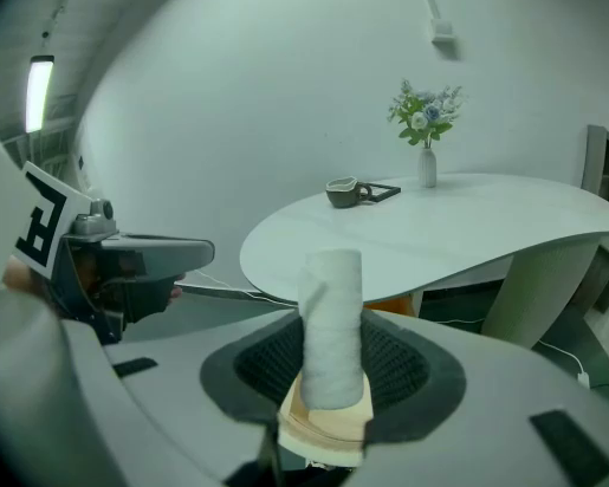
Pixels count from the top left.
<question>In the actual world, the surface at x=374, y=170 is how far from the white roll at x=335, y=322 in cm?</question>
<answer>69.9</answer>
<question>100 cm — is the surface at x=374, y=170 closer than that to the camera? Reply YES or NO.</question>
<answer>YES</answer>
<question>Guess how far the white roll at x=335, y=322 is from the lens. I need it in cm.</question>
<answer>9.6</answer>
<question>is the camera less than 80 cm away from the surface at x=428, y=203
Reply YES or NO.</question>
<answer>YES</answer>
<question>How far does the surface at x=225, y=297 lie from the point of view of this shot in cm?</question>
<answer>141.9</answer>
